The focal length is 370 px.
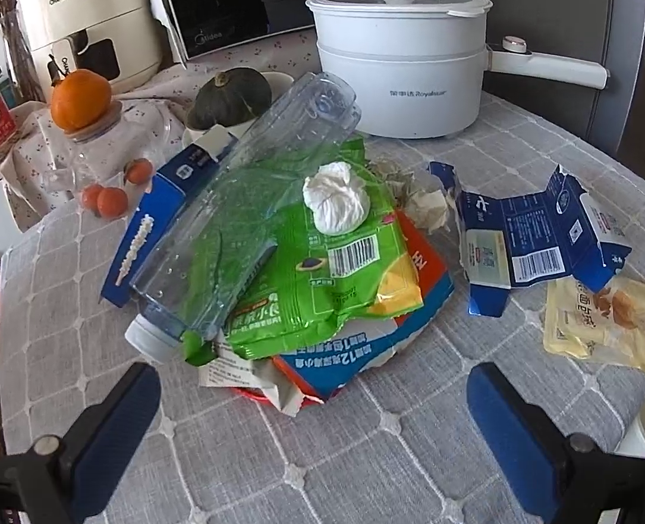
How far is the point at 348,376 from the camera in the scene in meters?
0.22

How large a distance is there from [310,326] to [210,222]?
3.21 inches

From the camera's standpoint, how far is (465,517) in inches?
6.53

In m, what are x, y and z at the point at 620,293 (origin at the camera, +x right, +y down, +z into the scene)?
(0.260, 0.027, 0.238)

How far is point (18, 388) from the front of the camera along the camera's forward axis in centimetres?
24.5

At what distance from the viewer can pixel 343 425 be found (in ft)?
0.73

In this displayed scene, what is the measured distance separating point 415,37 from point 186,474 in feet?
1.42

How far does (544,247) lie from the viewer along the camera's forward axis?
0.28m

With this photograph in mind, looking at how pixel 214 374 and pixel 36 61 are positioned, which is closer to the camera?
pixel 214 374

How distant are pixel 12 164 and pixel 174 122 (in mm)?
305

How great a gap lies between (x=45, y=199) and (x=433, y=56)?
0.63 m

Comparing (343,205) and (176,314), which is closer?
(176,314)

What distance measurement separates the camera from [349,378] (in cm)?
22.1

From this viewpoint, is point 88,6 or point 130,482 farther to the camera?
point 88,6

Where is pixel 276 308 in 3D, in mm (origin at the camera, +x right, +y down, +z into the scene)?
(-27, 27, 210)

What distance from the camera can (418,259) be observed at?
0.24 m

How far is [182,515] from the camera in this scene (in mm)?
180
